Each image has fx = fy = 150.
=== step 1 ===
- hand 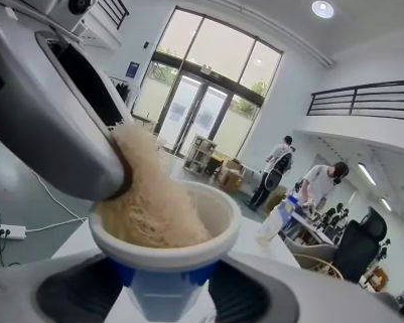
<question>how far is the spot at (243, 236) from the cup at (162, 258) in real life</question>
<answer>0.53 meters.</answer>
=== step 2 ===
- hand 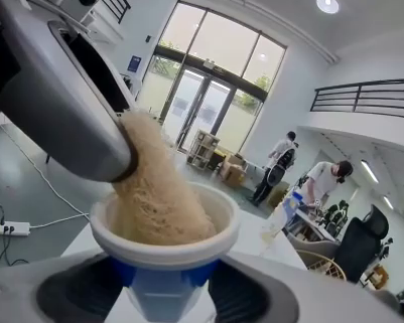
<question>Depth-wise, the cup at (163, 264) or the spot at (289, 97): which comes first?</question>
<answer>The cup at (163, 264).</answer>
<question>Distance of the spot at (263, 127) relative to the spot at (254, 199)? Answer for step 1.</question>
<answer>1.98 meters.</answer>
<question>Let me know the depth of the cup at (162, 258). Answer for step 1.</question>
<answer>0.04 meters.</answer>
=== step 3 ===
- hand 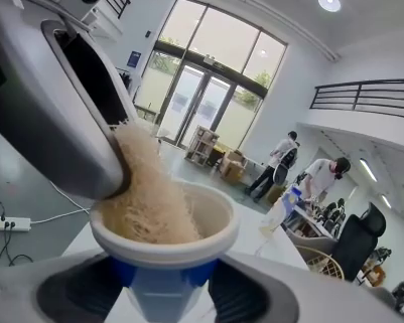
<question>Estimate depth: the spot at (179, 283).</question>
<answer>0.05 meters.</answer>
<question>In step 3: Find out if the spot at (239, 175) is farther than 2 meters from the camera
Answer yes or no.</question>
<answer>Yes.</answer>
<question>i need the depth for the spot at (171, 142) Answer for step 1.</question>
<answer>4.30 meters.</answer>
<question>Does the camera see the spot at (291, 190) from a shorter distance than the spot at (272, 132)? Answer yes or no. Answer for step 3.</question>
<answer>Yes.</answer>
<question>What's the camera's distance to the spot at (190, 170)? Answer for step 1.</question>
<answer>3.91 meters.</answer>
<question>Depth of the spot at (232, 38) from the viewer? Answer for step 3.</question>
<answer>3.49 meters.</answer>
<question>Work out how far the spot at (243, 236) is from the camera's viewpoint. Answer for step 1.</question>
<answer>0.50 meters.</answer>
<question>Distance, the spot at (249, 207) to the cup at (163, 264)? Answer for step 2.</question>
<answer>3.43 meters.</answer>
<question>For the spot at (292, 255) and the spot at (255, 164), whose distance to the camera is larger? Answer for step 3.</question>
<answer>The spot at (255, 164).</answer>
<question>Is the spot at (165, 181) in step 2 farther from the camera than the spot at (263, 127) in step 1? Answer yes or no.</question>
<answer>No.</answer>
